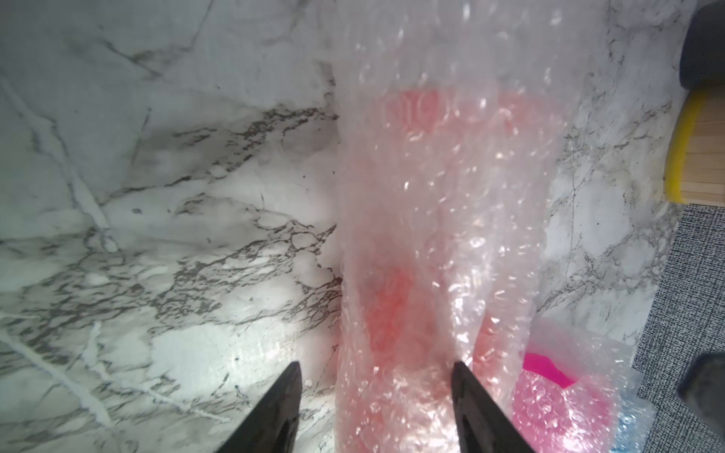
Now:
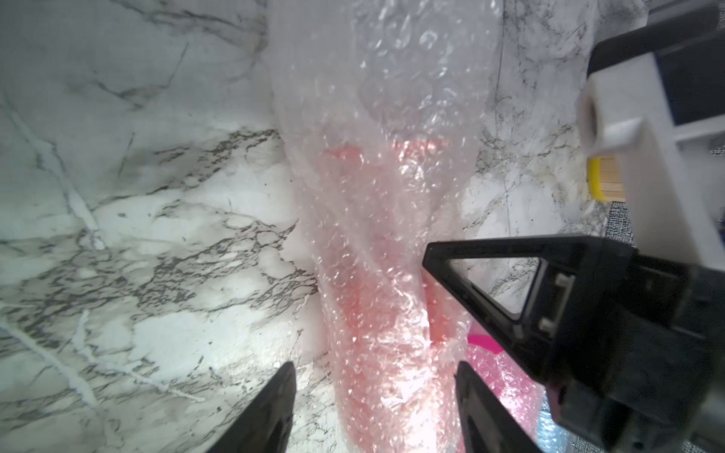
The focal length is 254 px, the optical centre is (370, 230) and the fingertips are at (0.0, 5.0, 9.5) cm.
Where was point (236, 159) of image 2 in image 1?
[271, 145]
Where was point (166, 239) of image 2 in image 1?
[188, 241]
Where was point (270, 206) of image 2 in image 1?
[308, 203]
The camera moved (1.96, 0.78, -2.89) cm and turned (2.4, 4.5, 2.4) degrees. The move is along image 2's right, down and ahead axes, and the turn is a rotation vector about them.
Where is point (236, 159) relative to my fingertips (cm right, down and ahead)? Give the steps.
Match in image 1: (271, 145)
Lens distortion: small
Corrected for the turn = (271, 145) rotated by (-2.4, -4.5, -2.4) degrees = (245, 159)
Parallax in x = 245 - 236 = 9 px, too small to triangulate
Estimated depth: about 14.1 cm
Right of the camera: about -7.5 cm
Down from the camera: about -3.7 cm
From the fingertips = (right, down, depth) - fingertips = (-7.5, -3.7, 14.1) - (0.0, 5.0, 9.5) = (-7.5, -8.7, 4.6) cm
Would closing now pinch that exact spot? no
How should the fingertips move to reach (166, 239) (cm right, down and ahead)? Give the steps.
Match in image 1: (188, 241)
Lens distortion: small
Corrected for the turn = (188, 241) rotated by (-2.4, -4.5, -2.4) degrees = (156, 261)
Parallax in y = 261 - 239 = 22 px
Pixels from centre = 261 - 230 = 31 px
Depth = (focal length * move down - pixels from centre * move ahead) / parallax = (254 * 0.78 - 31 * (-2.89)) / 22 = (198.12 - (-89.59)) / 22 = 287.71 / 22 = 13.1 cm
Right of the camera = (x - centre x) * depth / focal length = (166 - 370) * 13.1 / 254 = -10.5 cm
Down from the camera = (y - centre y) * depth / focal length = (239 - 230) * 13.1 / 254 = 0.5 cm
From the fingertips = (right, down, depth) - fingertips = (-10.5, 0.5, 13.1) - (0.0, 5.0, 9.5) = (-10.5, -4.5, 3.6) cm
Would closing now pinch that exact spot? no
